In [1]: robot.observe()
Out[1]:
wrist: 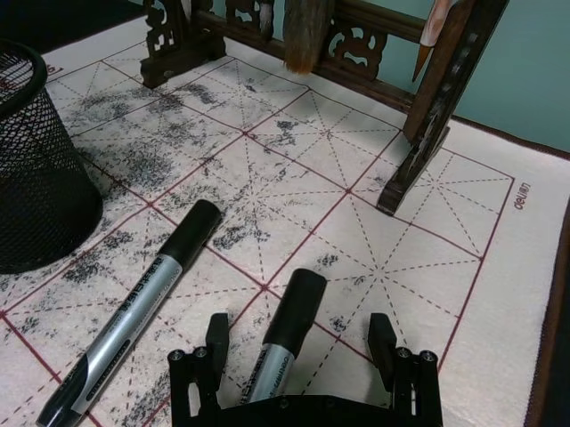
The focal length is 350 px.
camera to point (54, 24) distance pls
Relative to the camera, point (54, 24) sits at a depth of 0.41 meters.

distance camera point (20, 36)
In this image, the depth of point (20, 36) is roughly 0.39 meters.

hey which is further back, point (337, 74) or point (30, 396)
Of point (337, 74) and point (30, 396), the one with the larger depth is point (337, 74).

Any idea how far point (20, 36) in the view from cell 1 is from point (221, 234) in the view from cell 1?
Measured point to point, point (20, 36) in the view from cell 1 and point (221, 234) in the view from cell 1 are 0.37 meters apart.

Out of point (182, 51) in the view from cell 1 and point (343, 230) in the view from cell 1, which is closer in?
Between point (182, 51) in the view from cell 1 and point (343, 230) in the view from cell 1, the lens is nearest to point (343, 230) in the view from cell 1.

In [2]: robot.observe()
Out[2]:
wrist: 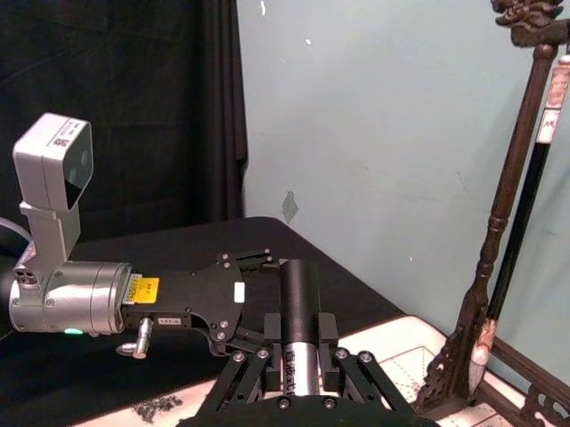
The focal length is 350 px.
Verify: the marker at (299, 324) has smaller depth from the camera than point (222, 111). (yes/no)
Yes.

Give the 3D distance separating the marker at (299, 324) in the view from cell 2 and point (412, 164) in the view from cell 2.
distance from the marker at (299, 324) in the view from cell 2 to point (412, 164) in the view from cell 2 is roughly 0.37 meters

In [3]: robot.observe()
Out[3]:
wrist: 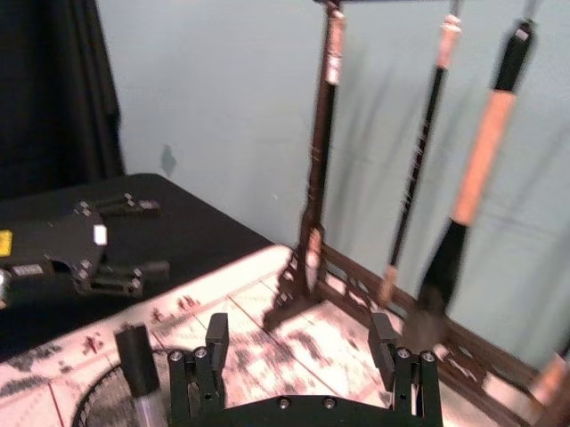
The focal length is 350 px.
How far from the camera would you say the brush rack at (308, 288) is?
The brush rack at (308, 288) has a depth from the camera of 0.39 meters.

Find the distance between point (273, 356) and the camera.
Looking through the camera, point (273, 356) is about 0.37 meters away.

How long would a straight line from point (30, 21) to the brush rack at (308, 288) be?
Taking depth into account, point (30, 21) and the brush rack at (308, 288) are 0.83 meters apart.

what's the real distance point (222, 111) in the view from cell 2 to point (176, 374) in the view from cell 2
The straight-line distance between point (222, 111) in the view from cell 2 and point (176, 374) in the view from cell 2 is 0.68 meters.

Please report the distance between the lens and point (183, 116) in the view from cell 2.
The camera depth at point (183, 116) in the view from cell 2 is 0.89 meters.

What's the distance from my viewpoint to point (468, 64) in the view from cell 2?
From where the picture was taken, point (468, 64) in the view from cell 2 is about 0.38 meters away.

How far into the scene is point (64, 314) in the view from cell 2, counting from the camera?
Point (64, 314) in the view from cell 2 lies at roughly 0.26 meters from the camera.

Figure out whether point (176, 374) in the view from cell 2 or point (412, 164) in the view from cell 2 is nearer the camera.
Out of point (412, 164) in the view from cell 2 and point (176, 374) in the view from cell 2, closest to the camera is point (176, 374) in the view from cell 2.

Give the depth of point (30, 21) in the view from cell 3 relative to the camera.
From the lens, point (30, 21) in the view from cell 3 is about 0.74 meters away.

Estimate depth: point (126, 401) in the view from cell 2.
Point (126, 401) in the view from cell 2 appears at a camera distance of 0.34 meters.

